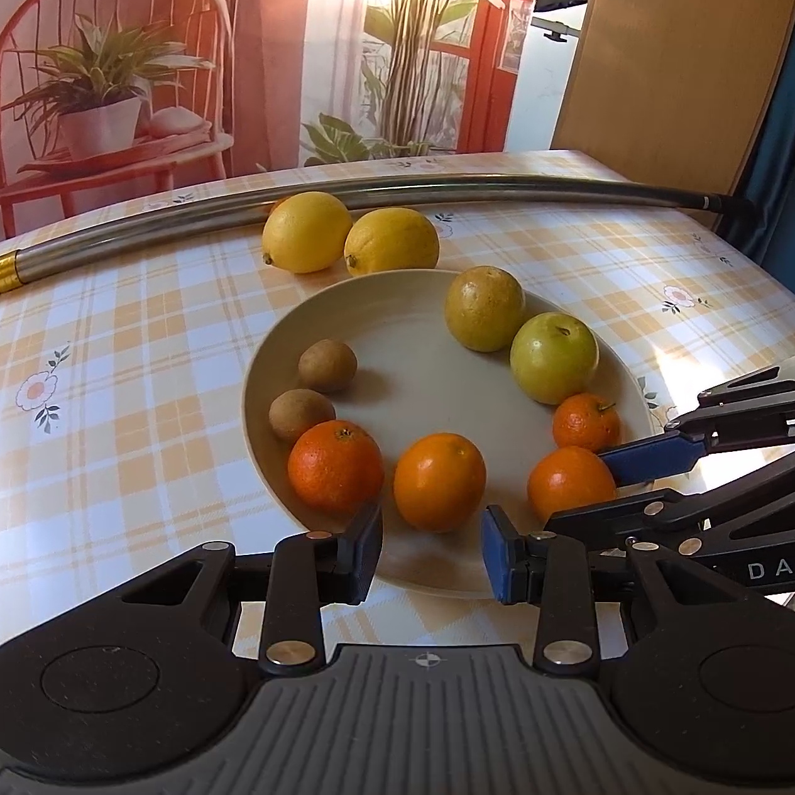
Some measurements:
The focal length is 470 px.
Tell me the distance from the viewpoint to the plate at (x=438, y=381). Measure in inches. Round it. It's roughly 10in from the lens.
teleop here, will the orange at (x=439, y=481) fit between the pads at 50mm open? Yes.
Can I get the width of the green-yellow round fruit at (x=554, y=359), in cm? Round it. Maybe 4cm.
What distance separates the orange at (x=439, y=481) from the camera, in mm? 165mm, roughly.
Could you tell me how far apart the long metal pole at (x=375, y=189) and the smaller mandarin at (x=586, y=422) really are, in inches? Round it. 11in
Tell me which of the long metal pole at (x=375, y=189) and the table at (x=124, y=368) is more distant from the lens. The long metal pole is further.
